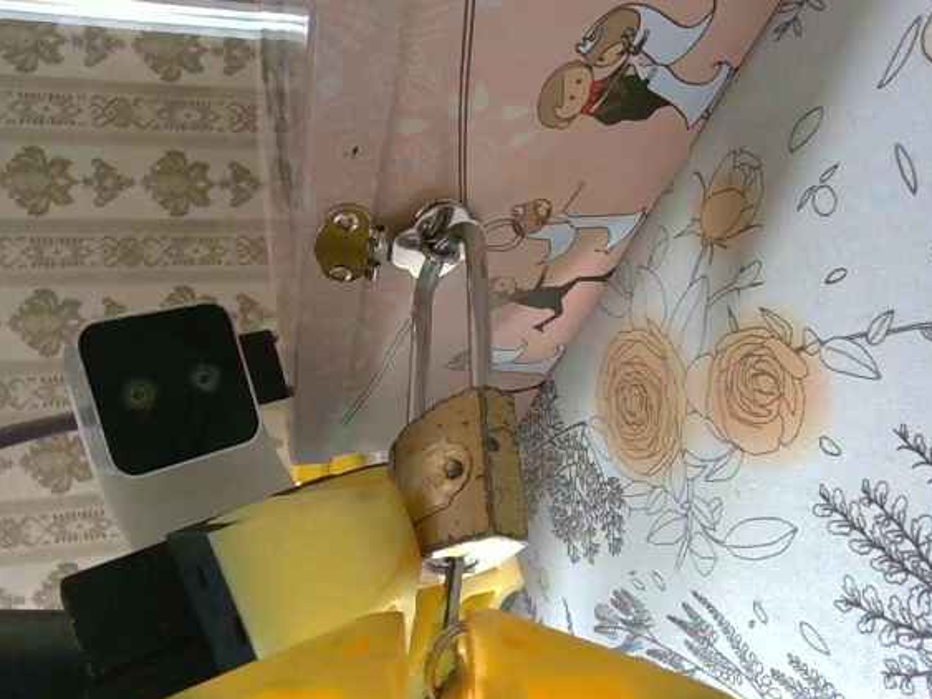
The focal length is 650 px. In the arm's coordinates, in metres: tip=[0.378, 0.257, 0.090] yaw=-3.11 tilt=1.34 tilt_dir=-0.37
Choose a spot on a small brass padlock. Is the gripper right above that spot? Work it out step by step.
Small brass padlock: at (464, 472)
Spot straight below the gripper: (852, 588)
Gap right in the image ≈ -0.008 m
Gap up in the image ≈ 0.023 m
Image right, in the arm's axes = (cos(yaw), sin(yaw)) = (cos(-3.11), sin(-3.11)) = (-1.000, -0.032)
Image up, in the arm's axes = (-sin(yaw), cos(yaw)) = (0.032, -1.000)
Move = gap right × image right + gap up × image up = -0.008 × (-1.000, -0.032) + 0.023 × (0.032, -1.000) = (0.009, -0.023) m
Goal = tip + move = (0.378, 0.257) + (0.009, -0.023) = (0.387, 0.234) m
Length of the move = √(0.009² + (-0.023)²) = 0.025 m
Lined up (within 0.02 m)? 0.025 ≥ 0.02, so no
